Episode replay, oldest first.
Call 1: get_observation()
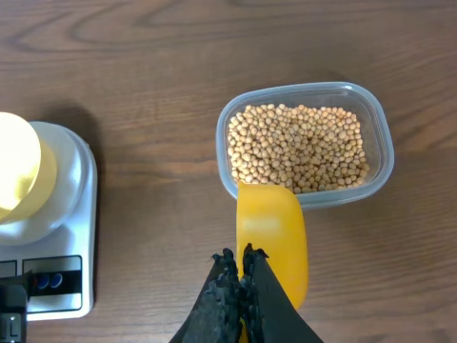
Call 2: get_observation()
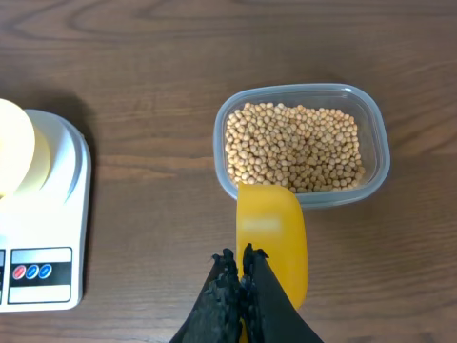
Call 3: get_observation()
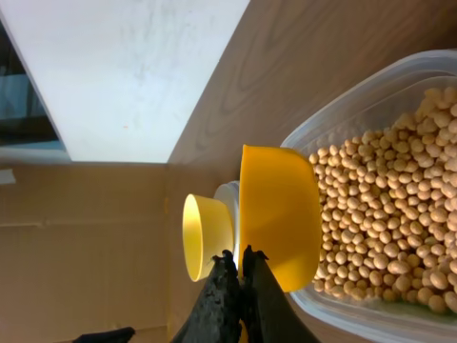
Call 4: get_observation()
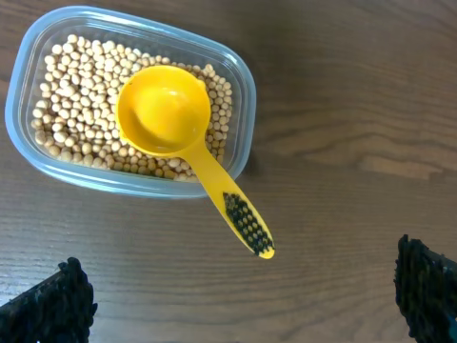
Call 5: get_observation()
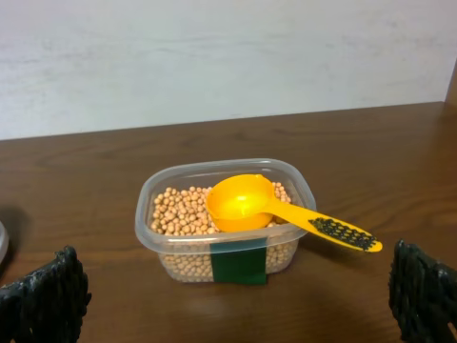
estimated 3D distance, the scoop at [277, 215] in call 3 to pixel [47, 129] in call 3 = 1083 mm.
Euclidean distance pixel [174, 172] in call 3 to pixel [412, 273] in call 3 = 968 mm.
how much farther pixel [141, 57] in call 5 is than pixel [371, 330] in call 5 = 297 mm.
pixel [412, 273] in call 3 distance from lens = 148 mm.
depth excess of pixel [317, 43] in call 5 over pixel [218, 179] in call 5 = 232 mm.
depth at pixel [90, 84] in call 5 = 552 mm.
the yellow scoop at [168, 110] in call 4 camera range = 234 mm.
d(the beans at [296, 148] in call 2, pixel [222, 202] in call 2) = 102 mm.
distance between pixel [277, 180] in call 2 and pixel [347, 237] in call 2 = 111 mm.
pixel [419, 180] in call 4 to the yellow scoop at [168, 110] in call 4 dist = 313 mm.
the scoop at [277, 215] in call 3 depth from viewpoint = 110 mm.
